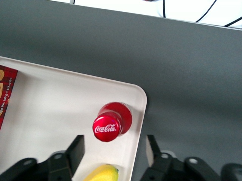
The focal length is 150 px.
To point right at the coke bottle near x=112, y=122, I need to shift 0.0 cm left and 2.4 cm up.
